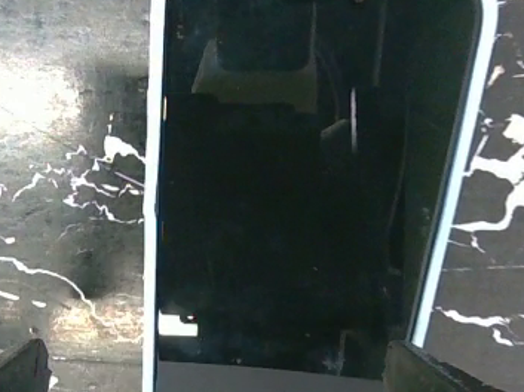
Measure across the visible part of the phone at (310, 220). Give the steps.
Actual size ≈ 7.8 cm
Edge pixels: (144, 208), (449, 230)
Size in pixels = √((449 − 144)² + (230 − 208)²) = 306 px
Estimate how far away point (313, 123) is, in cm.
13.7
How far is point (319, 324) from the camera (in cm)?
15.8
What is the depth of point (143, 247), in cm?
16.0
